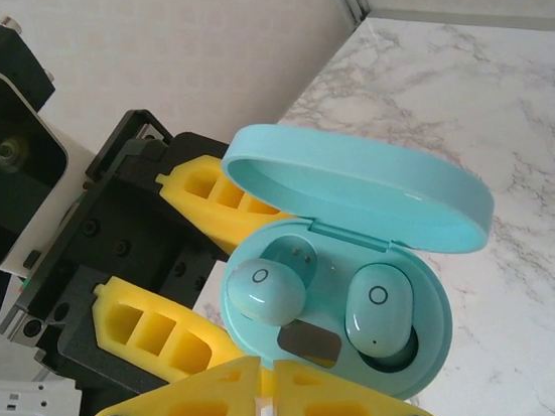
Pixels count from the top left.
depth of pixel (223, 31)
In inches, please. approximately 27.1 inches
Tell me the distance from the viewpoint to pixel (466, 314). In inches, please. approximately 16.2 inches
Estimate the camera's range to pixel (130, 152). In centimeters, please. approximately 14.2 centimeters
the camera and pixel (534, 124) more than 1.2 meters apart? no
